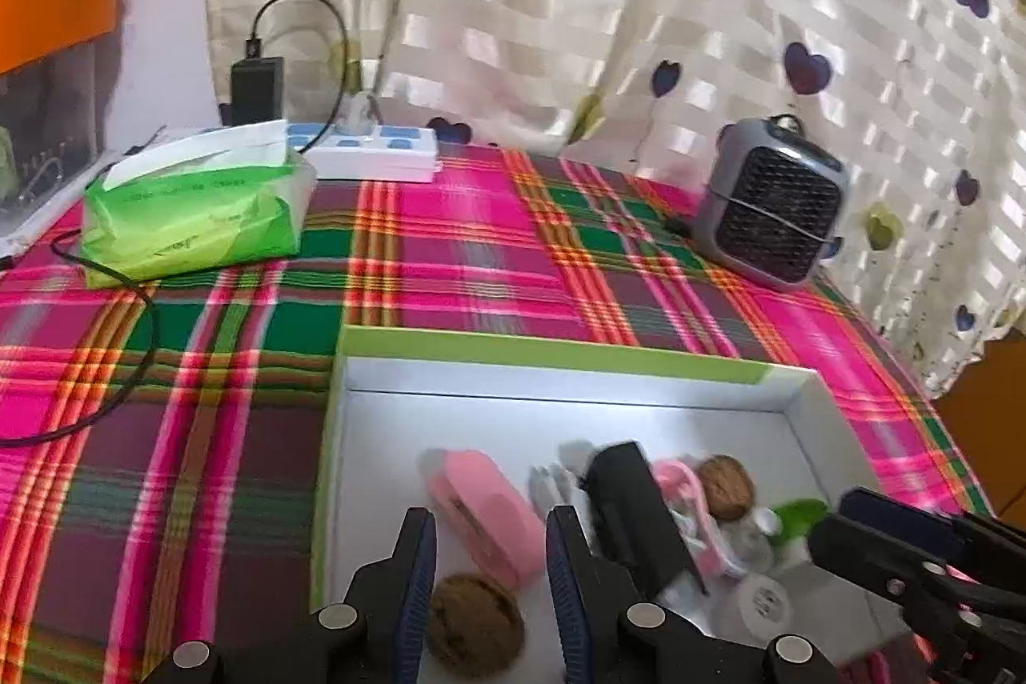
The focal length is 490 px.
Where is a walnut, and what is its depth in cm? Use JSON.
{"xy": [475, 625], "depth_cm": 12.4}
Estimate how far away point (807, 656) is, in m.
0.061
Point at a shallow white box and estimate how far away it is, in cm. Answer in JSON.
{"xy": [803, 413], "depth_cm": 23.4}
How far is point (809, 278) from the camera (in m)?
0.353
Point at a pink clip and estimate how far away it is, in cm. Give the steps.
Pixel: (491, 533)
Edges: (443, 452), (535, 580)
Size in pixels = √((535 − 443)² + (580 − 452)²) = 158 px
Real size ≈ 5.1 cm
Depth = focal length × real size ÷ size in pixels = 490 × 5.1 ÷ 158 = 15.8 cm
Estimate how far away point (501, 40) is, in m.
0.367
